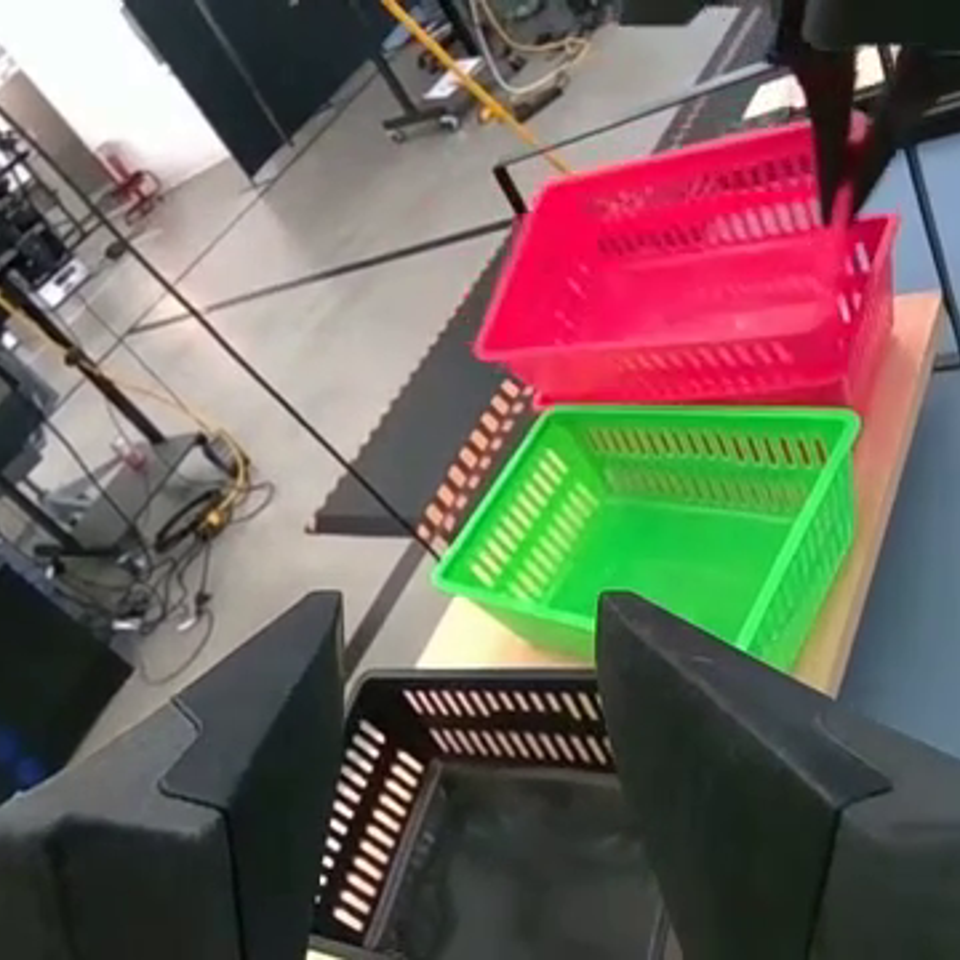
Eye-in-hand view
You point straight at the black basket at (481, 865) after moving 2.6 cm to the right and 20.7 cm down.
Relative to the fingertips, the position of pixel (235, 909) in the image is lower.
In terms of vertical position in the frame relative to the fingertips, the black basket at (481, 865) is further down.
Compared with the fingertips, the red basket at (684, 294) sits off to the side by 14.4 cm to the right.
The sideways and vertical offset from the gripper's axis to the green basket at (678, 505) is 12.9 cm to the right and 9.5 cm down.
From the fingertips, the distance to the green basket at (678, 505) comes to 33.5 cm.
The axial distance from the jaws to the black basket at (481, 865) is 17.8 cm.
